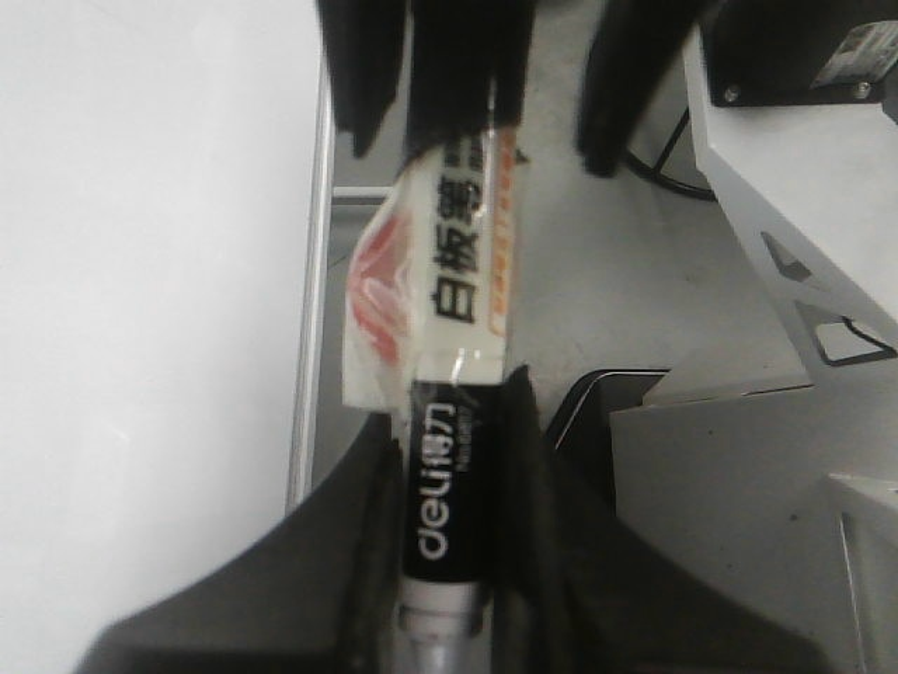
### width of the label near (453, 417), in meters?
Roughly 0.012 m.

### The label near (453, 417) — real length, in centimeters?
Roughly 2.8 cm.

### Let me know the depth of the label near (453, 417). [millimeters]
Roughly 102 mm.

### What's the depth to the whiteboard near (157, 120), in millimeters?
Roughly 361 mm.

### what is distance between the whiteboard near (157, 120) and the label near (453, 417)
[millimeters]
Roughly 321 mm.

